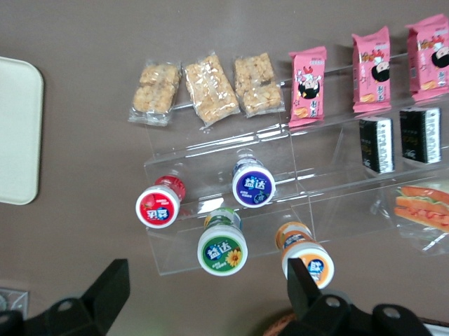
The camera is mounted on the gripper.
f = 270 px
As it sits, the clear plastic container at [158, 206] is 17.0 cm tall.
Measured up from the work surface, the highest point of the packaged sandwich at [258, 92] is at 5.7 cm.
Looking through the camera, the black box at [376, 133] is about 36.2 cm away.
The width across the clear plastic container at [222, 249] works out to 5.1 cm.
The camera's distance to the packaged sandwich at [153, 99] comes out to 44.4 cm.
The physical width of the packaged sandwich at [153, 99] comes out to 6.6 cm.
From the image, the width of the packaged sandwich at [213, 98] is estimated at 6.9 cm.
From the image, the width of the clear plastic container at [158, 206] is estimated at 5.1 cm.
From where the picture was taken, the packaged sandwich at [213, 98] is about 45.1 cm away.
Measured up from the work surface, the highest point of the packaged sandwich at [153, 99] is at 5.4 cm.
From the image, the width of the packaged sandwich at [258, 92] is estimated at 6.7 cm.
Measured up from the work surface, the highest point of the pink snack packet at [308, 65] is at 6.4 cm.
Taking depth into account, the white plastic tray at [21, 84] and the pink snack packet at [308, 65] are 50.0 cm apart.
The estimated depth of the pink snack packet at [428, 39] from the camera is 41.1 cm.
